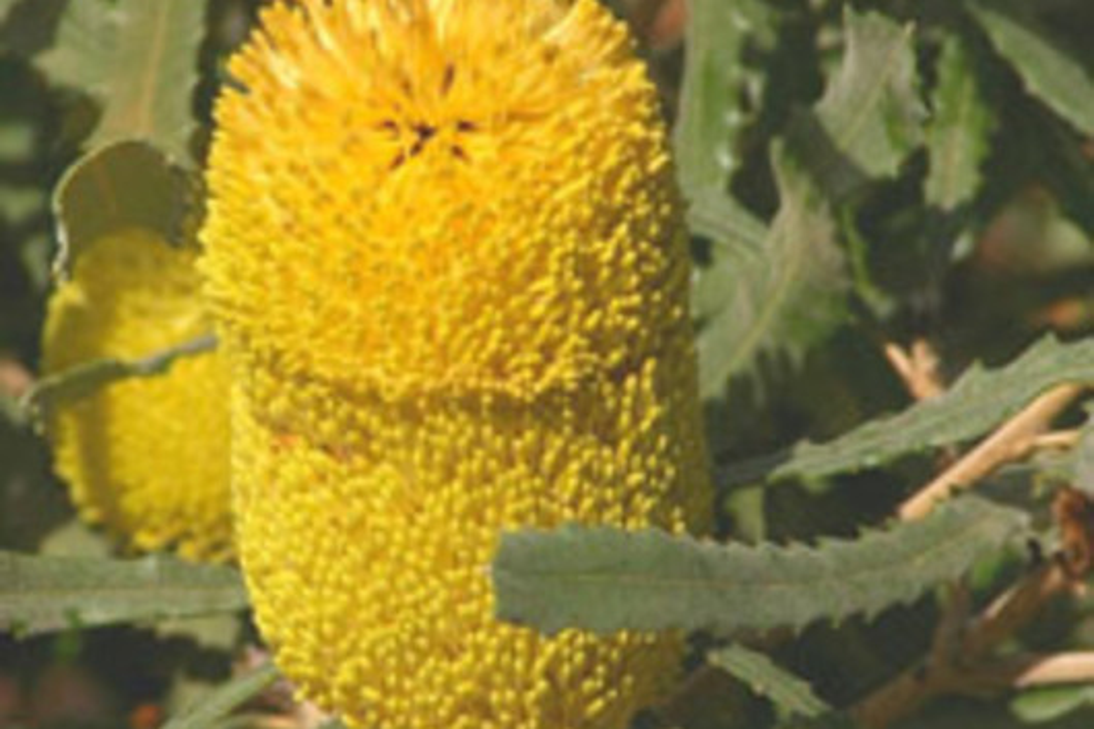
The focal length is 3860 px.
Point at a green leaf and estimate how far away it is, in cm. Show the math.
Position in the image: (733, 573)
Edges: (498, 593), (1022, 531)
Size in the image = sqrt((1022 - 498)^2 + (593 - 531)^2) = 528 px
Physical size ≈ 8.8 cm
Depth = focal length * physical size / size in the image = 3860 * 8.8 / 528 = 64.3 cm
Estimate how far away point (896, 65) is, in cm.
74.6
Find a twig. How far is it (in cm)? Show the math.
Position in the image: (967, 651)
Edges: (865, 727), (1066, 573)
Size in the image = sqrt((1066 - 865)^2 + (727 - 573)^2) = 253 px
Physical size ≈ 4.9 cm
Depth = focal length * physical size / size in the image = 3860 * 4.9 / 253 = 74.8 cm
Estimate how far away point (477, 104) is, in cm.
65.6
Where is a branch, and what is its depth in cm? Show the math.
Position in the image: (993, 451)
Edges: (901, 517), (1080, 385)
Size in the image = sqrt((1080 - 901)^2 + (517 - 385)^2) = 222 px
Physical size ≈ 4.3 cm
Depth = focal length * physical size / size in the image = 3860 * 4.3 / 222 = 74.8 cm
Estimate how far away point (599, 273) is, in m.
0.660
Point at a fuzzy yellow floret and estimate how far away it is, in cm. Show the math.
Position in the image: (143, 420)
Edges: (114, 238), (168, 544)
Size in the image = sqrt((168 - 114)^2 + (544 - 238)^2) = 311 px
Physical size ≈ 6.5 cm
Depth = focal length * physical size / size in the image = 3860 * 6.5 / 311 = 80.7 cm
